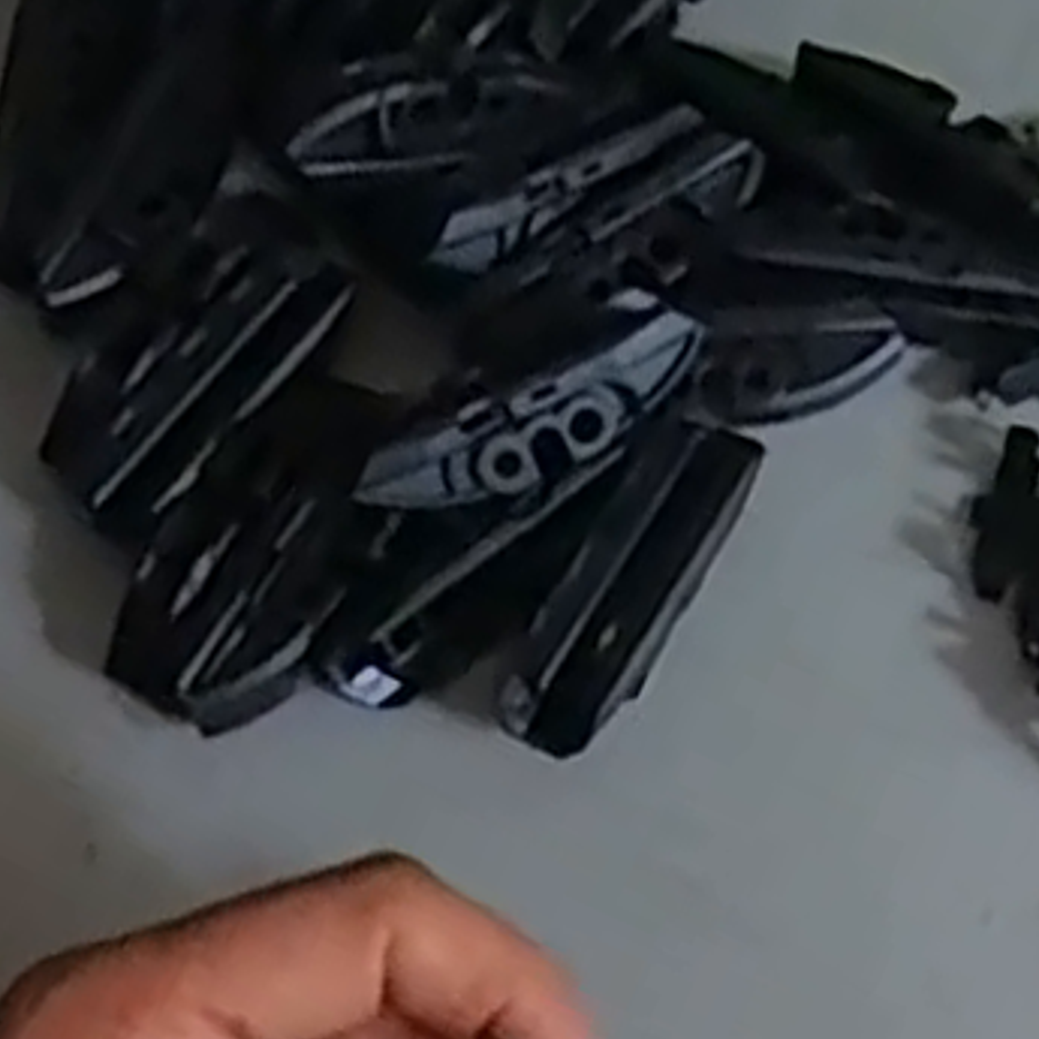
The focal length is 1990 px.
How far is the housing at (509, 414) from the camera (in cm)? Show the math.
Edge pixels: (370, 507), (693, 317)
Actual size ~ 6.8 cm
Size in the image = sqrt((693 - 370)**2 + (507 - 317)**2) = 375 px
Depth = focal length * actual size / size in the image = 1990 * 6.8 / 375 = 36.1 cm
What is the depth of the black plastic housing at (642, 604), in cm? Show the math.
Edge pixels: (727, 429), (532, 748)
Actual size ~ 6.9 cm
Size in the image = sqrt((727 - 532)**2 + (748 - 429)**2) = 374 px
Depth = focal length * actual size / size in the image = 1990 * 6.9 / 374 = 36.7 cm
